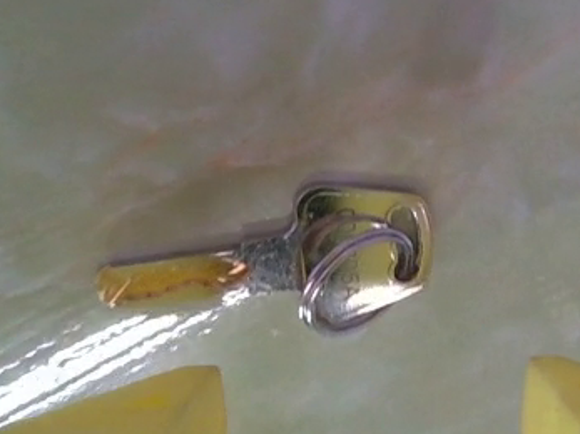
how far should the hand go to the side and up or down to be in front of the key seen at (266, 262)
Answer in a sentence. To aim the arm at the key seen at (266, 262), jog it 1.7 cm left and 0.9 cm up.
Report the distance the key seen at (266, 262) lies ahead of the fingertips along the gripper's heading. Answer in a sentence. The remaining forward travel before the fingers are even with the key seen at (266, 262) is 1.8 cm.
